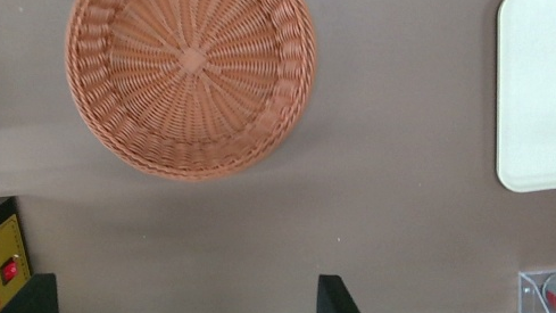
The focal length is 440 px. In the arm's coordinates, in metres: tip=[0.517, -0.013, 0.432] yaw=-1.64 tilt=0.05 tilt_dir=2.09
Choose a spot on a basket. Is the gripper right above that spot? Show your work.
Basket: pixel (191, 51)
Going straight down, the gripper lands at: (226, 118)
Offset right in the image ~ -0.043 m
Offset up in the image ~ 0.084 m
Image right, in the arm's axes = (cos(yaw), sin(yaw)) = (cos(-1.64), sin(-1.64)) = (-0.069, -0.998)
Image up, in the arm's axes = (-sin(yaw), cos(yaw)) = (0.998, -0.069)
Move = offset right * image right + offset up * image up = -0.043 * (-0.069, -0.998) + 0.084 * (0.998, -0.069) = (0.087, 0.037) m
New position = tip + move = (0.517, -0.013) + (0.087, 0.037) = (0.604, 0.024) m
Distance to move = sqrt(0.087**2 + 0.037**2) = 0.095 m
Lined up (within 0.02 m)? 0.095 >= 0.02, so no
